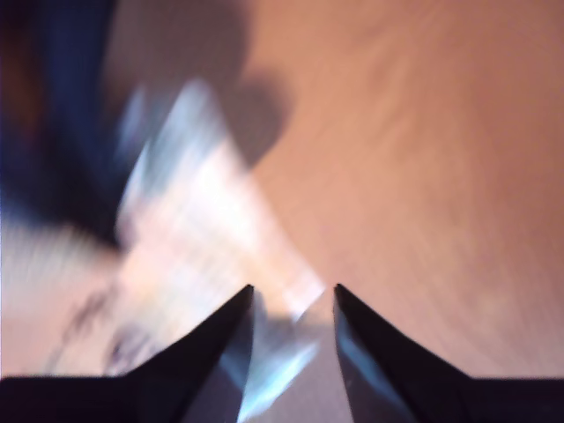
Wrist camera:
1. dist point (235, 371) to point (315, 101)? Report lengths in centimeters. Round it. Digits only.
13
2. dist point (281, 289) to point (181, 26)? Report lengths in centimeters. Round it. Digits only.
13
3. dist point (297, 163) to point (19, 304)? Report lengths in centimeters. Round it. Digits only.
12
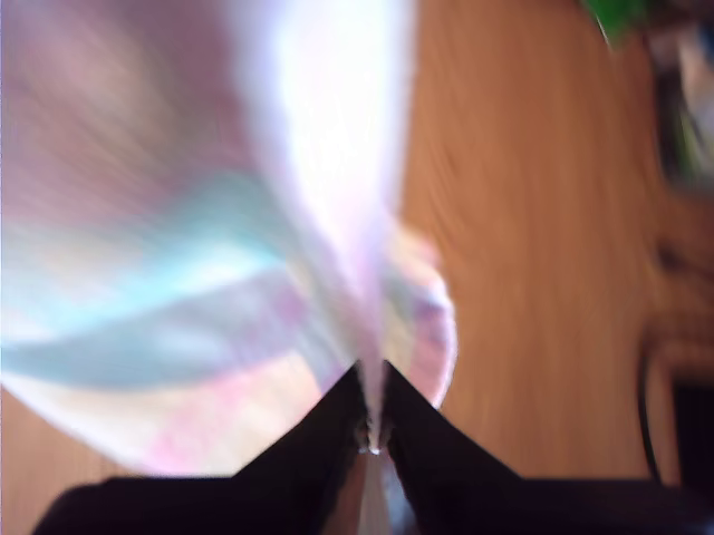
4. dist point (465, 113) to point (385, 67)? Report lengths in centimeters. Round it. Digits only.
7
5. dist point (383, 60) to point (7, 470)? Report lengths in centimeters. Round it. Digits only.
33
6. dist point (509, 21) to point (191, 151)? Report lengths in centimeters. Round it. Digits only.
28
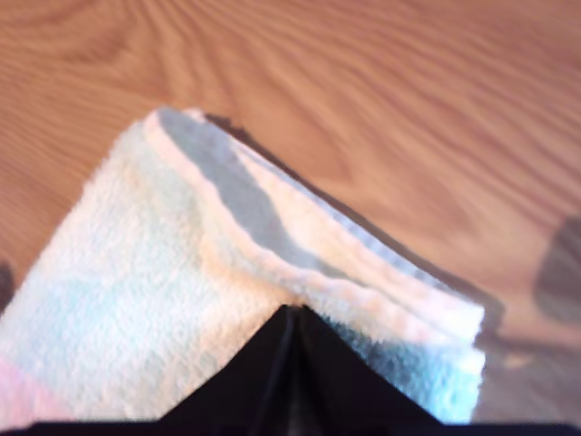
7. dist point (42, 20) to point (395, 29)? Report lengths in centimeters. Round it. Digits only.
14
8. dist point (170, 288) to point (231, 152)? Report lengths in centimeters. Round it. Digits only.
4
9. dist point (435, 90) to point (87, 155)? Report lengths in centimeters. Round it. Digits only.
12
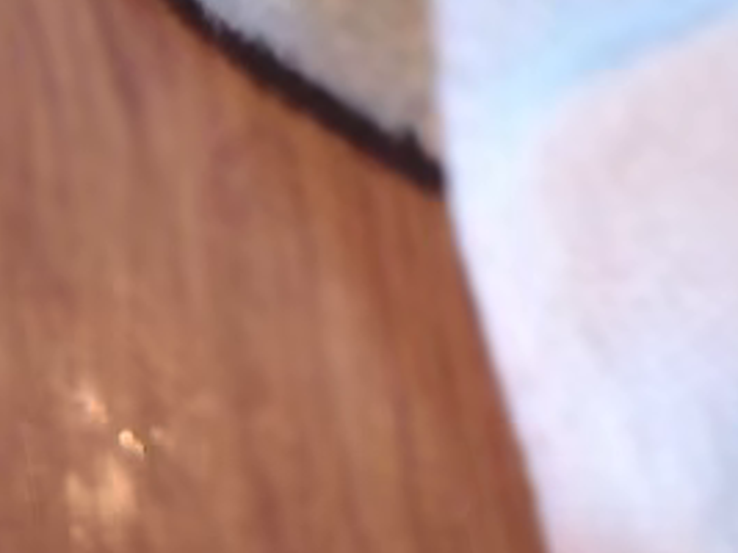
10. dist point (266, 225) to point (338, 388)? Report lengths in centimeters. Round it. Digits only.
2
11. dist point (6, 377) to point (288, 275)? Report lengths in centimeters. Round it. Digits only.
3
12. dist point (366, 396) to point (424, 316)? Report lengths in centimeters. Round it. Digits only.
1
